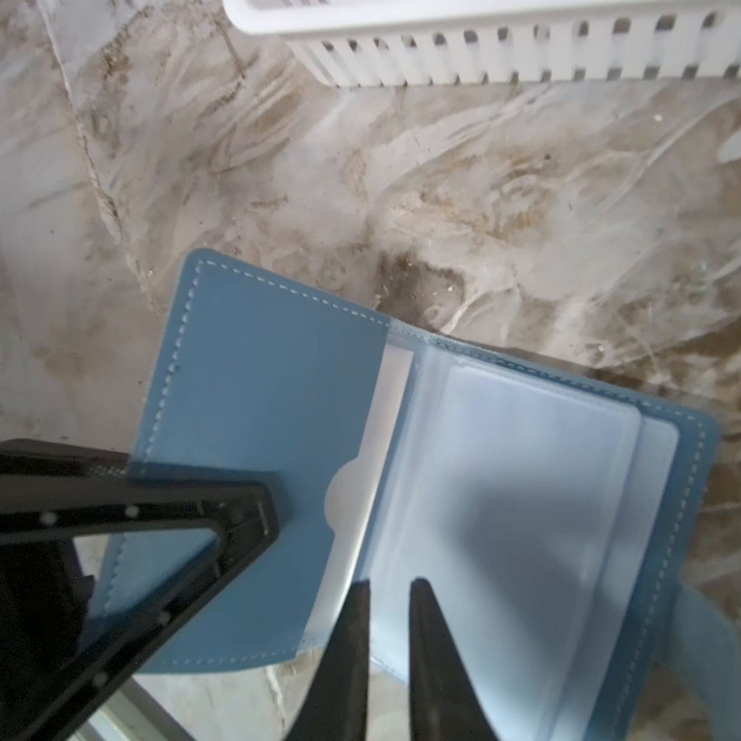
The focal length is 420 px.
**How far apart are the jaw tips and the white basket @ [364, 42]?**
approximately 14.6 cm

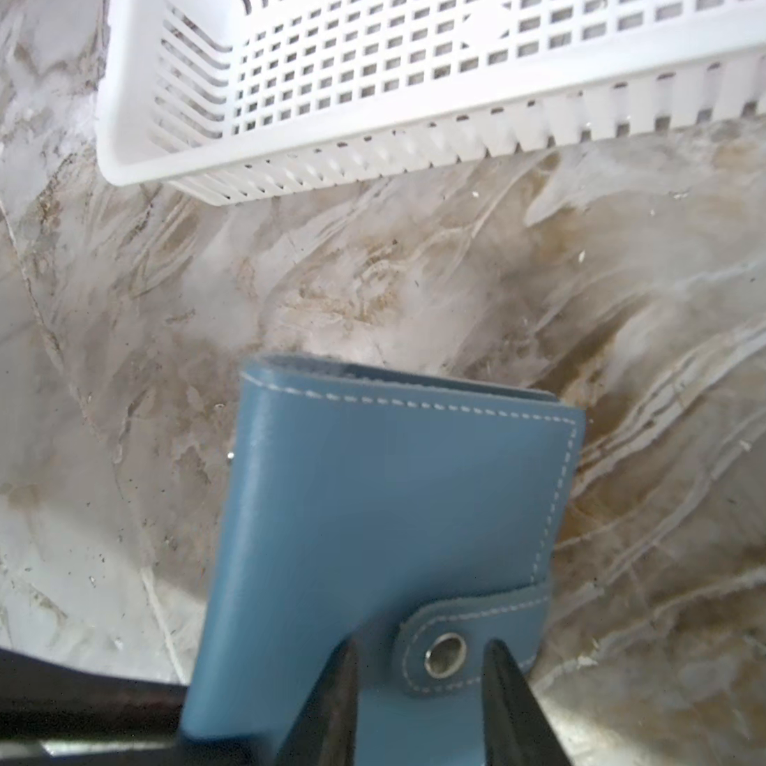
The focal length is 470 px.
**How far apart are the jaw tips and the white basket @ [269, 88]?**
approximately 20.4 cm

